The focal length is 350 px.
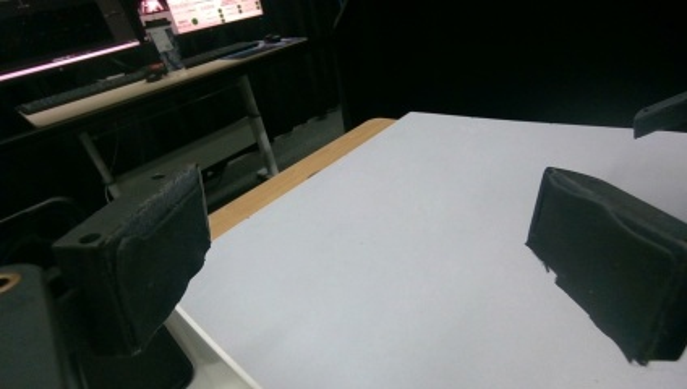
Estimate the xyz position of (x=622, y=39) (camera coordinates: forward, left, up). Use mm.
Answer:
(850, -682, 378)

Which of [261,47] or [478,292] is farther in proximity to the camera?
[261,47]

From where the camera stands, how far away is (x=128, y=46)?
139.6cm

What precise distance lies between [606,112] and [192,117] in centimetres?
187.0

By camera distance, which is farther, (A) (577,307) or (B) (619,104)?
(B) (619,104)

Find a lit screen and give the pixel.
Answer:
[201,12]

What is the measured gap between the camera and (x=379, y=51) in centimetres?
151.1

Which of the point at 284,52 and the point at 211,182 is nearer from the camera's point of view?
the point at 284,52

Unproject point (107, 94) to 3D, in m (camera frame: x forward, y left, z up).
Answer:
(1.154, 0.779, 0.331)

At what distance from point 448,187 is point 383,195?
8.3cm

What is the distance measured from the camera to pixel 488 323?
0.272m

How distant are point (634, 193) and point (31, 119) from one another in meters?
1.410

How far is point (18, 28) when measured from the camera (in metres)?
1.186

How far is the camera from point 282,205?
1.594 feet

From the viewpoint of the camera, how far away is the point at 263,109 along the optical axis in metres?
2.374

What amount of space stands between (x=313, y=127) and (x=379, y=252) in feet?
7.610

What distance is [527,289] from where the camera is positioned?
292mm

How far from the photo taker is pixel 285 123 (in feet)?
8.288
